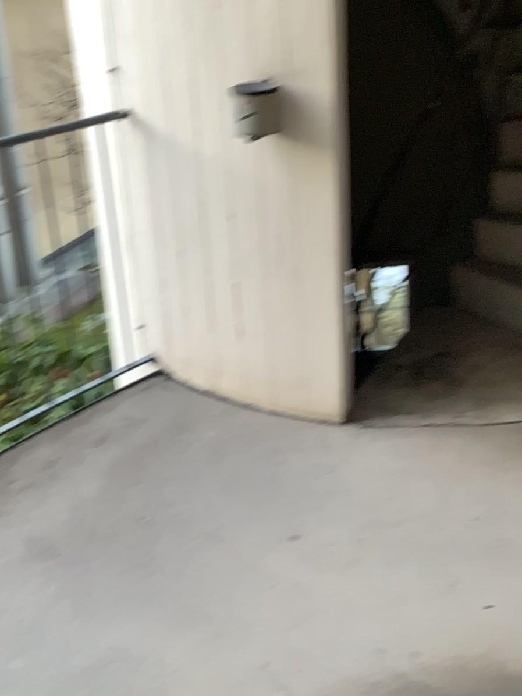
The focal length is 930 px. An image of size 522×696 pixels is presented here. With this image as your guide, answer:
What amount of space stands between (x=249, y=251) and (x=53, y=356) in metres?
0.81

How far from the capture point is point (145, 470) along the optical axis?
297 centimetres

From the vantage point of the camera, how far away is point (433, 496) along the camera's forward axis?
9.10 feet

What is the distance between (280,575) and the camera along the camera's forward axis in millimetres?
2466

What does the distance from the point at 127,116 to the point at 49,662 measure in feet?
6.45

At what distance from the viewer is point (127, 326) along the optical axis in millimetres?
3879

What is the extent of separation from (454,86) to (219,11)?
1367 mm

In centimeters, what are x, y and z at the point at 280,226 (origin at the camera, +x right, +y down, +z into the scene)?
(6, -40, 303)

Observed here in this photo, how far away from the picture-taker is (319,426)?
3192 millimetres

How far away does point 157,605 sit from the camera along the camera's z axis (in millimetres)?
2371

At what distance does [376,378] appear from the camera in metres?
3.52

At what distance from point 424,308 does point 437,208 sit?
0.45 metres

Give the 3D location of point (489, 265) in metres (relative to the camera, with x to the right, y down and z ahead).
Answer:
(1.00, -0.36, 4.10)

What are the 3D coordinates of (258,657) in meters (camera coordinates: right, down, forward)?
(-0.01, 0.71, 2.19)

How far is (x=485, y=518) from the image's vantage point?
2.67m

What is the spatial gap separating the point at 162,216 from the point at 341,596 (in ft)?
5.19

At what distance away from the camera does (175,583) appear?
2449mm
